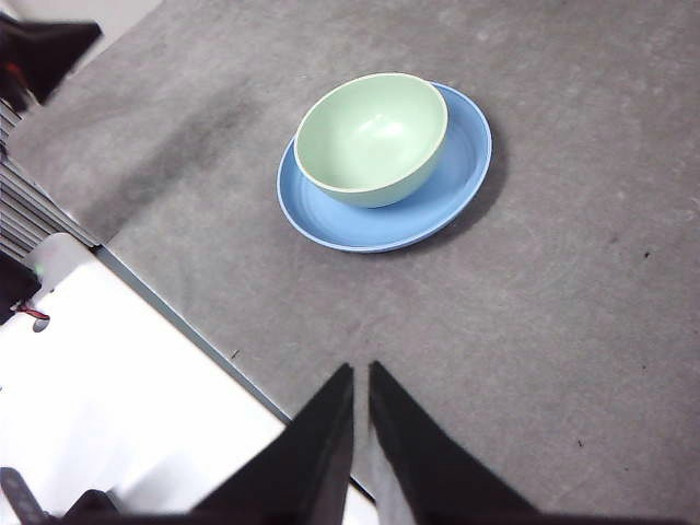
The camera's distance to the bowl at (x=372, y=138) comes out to forty-seven centimetres.
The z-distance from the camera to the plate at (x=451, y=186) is forty-three centimetres.
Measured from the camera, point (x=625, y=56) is forty-six centimetres away.
